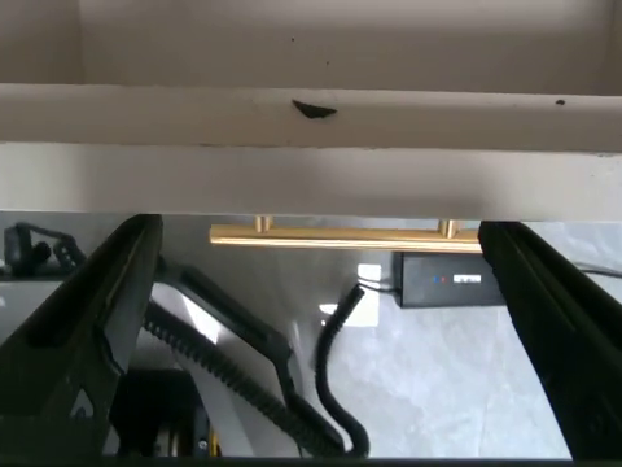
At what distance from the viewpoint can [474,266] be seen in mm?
683

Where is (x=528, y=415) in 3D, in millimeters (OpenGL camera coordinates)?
(409, -345, -820)

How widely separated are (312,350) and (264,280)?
0.519 ft

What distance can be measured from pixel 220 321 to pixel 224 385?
0.235 ft

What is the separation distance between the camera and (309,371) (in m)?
0.766

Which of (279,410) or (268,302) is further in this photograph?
(268,302)

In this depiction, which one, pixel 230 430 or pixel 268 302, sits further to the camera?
pixel 268 302

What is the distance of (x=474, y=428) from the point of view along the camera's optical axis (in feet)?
2.713

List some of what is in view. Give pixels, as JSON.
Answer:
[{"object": "small dark chip", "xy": [314, 110]}, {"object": "gold handle", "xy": [332, 234]}]

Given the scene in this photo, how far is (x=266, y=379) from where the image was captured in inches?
18.75

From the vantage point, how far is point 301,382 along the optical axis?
761 millimetres

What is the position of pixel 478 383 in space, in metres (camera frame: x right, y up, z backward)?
(0.306, -0.275, -0.793)

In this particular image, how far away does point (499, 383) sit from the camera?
2.605ft

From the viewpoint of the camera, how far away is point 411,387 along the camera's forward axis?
31.11 inches

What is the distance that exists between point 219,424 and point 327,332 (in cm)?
30.5

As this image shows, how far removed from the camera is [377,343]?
757mm

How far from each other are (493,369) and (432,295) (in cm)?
21.3
